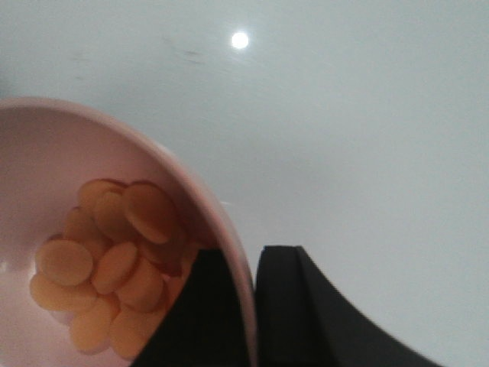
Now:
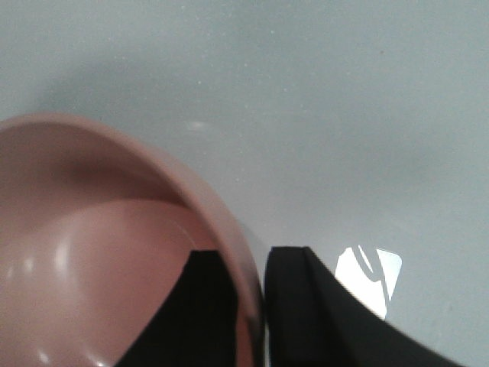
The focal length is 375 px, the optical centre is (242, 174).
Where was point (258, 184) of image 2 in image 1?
hidden
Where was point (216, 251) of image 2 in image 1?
on the gripper
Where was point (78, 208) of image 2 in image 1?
hidden
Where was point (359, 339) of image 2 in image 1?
on the gripper
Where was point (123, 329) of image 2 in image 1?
out of view
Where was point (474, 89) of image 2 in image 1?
out of view
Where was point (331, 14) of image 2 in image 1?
[418, 239]
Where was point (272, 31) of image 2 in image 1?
[379, 244]
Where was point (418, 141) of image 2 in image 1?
[474, 330]
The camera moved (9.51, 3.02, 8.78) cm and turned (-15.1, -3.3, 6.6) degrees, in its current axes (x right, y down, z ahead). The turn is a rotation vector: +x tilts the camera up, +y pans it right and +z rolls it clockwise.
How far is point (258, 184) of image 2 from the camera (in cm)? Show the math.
In image 1: hidden, so can't triangulate
Estimated depth: about 17.1 cm
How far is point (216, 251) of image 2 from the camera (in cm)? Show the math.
In image 1: it moves with the camera, so can't triangulate
Estimated depth: about 11.6 cm
